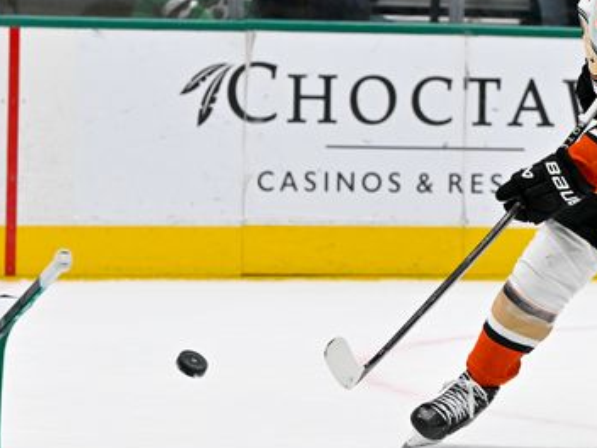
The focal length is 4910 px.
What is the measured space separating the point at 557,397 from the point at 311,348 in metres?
1.78

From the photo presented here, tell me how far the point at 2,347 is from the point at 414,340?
563cm

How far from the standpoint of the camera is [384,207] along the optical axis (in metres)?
16.9

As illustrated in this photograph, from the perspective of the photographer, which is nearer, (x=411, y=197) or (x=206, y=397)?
(x=206, y=397)

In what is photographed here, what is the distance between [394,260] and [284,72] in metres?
0.76

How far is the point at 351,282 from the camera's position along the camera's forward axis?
16.8m

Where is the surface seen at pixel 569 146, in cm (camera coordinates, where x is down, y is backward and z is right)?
(-16, -991, 55)

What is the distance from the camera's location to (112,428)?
34.5 ft

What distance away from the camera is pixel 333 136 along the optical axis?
1688 cm

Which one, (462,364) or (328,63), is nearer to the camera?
(462,364)

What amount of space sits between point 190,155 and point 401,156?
741 millimetres

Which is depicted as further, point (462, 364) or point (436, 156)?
point (436, 156)

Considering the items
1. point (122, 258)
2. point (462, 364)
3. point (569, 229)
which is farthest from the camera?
point (122, 258)

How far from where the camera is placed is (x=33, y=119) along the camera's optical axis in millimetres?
16566

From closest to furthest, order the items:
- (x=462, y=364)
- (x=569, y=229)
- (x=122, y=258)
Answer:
(x=569, y=229) < (x=462, y=364) < (x=122, y=258)

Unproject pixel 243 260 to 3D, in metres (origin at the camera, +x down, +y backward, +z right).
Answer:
(0.13, -16.84, -0.19)

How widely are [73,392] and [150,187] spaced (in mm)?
5157

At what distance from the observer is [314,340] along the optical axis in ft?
45.4

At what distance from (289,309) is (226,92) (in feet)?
5.76

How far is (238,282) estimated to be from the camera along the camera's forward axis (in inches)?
655

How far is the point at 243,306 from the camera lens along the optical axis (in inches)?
601

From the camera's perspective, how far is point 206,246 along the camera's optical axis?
16.8 meters

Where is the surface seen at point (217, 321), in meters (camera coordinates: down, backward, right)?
(0.29, -14.48, -0.24)
